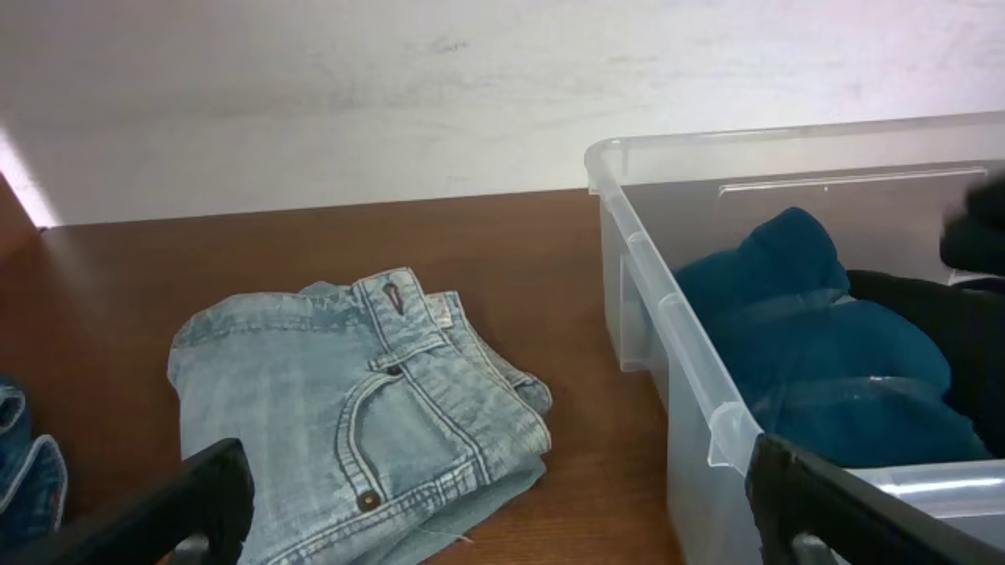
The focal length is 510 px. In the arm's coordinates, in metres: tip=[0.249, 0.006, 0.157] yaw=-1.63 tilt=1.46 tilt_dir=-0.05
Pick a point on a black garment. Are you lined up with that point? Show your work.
Black garment: pixel (958, 314)
Where the gripper would land, going straight down: below the picture
Error right in the picture ~ 0.255 m
Error up in the picture ~ 0.172 m
Picture right, in the arm's axes = (cos(yaw), sin(yaw)) = (cos(-1.63), sin(-1.63)) = (-0.059, -0.998)
Picture up, in the arm's axes = (-sin(yaw), cos(yaw)) = (0.998, -0.059)
Move = error right * picture right + error up * picture up = 0.255 * (-0.059, -0.998) + 0.172 * (0.998, -0.059) = (0.157, -0.265) m
Target = tip + move = (0.249, 0.006) + (0.157, -0.265) = (0.406, -0.259) m
Length of the move = sqrt(0.157**2 + (-0.265)**2) = 0.308 m
Lined up (within 0.02 m)? 0.308 >= 0.02, so no
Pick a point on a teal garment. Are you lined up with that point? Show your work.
Teal garment: pixel (839, 371)
Where the gripper would land, going straight down: below the picture
Error right in the picture ~ 0.161 m
Error up in the picture ~ 0.125 m
Picture right, in the arm's axes = (cos(yaw), sin(yaw)) = (cos(-1.63), sin(-1.63)) = (-0.059, -0.998)
Picture up, in the arm's axes = (-sin(yaw), cos(yaw)) = (0.998, -0.059)
Move = error right * picture right + error up * picture up = 0.161 * (-0.059, -0.998) + 0.125 * (0.998, -0.059) = (0.115, -0.168) m
Target = tip + move = (0.249, 0.006) + (0.115, -0.168) = (0.364, -0.162) m
Length of the move = sqrt(0.115**2 + (-0.168)**2) = 0.204 m
Lined up (within 0.02 m)? 0.204 >= 0.02, so no
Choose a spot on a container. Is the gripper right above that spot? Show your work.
Container: pixel (877, 174)
Where the gripper would land, going straight down: below the picture
Error right in the picture ~ 0.261 m
Error up in the picture ~ 0.280 m
Picture right, in the arm's axes = (cos(yaw), sin(yaw)) = (cos(-1.63), sin(-1.63)) = (-0.059, -0.998)
Picture up, in the arm's axes = (-sin(yaw), cos(yaw)) = (0.998, -0.059)
Move = error right * picture right + error up * picture up = 0.261 * (-0.059, -0.998) + 0.280 * (0.998, -0.059) = (0.264, -0.277) m
Target = tip + move = (0.249, 0.006) + (0.264, -0.277) = (0.513, -0.271) m
Length of the move = sqrt(0.264**2 + (-0.277)**2) = 0.383 m
Lined up (within 0.02 m)? 0.383 >= 0.02, so no
